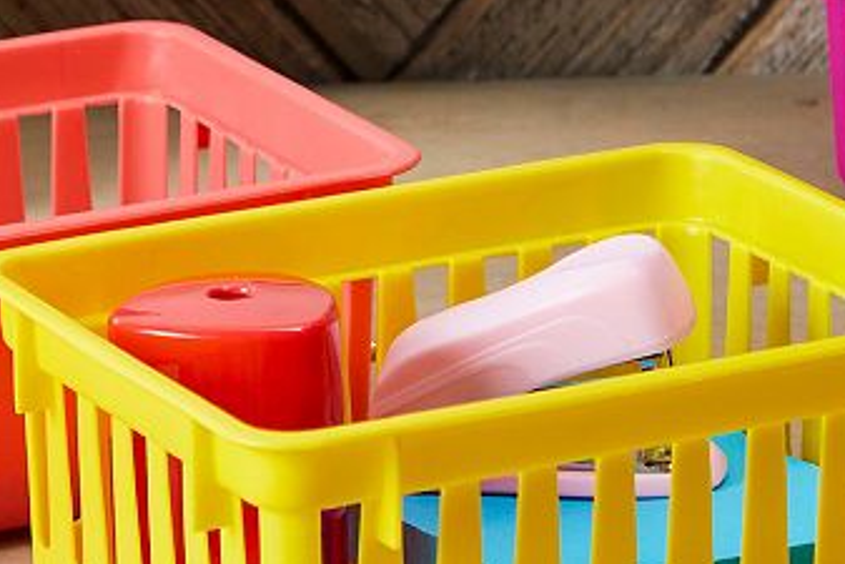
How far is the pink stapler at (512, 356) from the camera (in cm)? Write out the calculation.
Edge pixels: (392, 340), (686, 338)
Physical span: about 5.9 cm
Span in pixels = sqrt((686 - 392)^2 + (340 - 338)^2) = 294 px
Focal length: about 8110 px
Distance = focal length * physical span / span in pixels = 8110 * 5.9 / 294 = 162.8 cm
